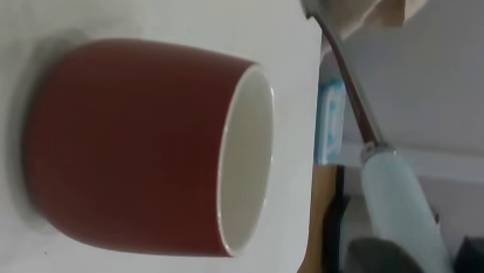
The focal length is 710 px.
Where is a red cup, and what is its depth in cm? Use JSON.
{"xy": [140, 144], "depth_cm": 27.0}
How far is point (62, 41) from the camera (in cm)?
31.9
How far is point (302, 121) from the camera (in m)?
0.792
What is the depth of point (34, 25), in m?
0.298
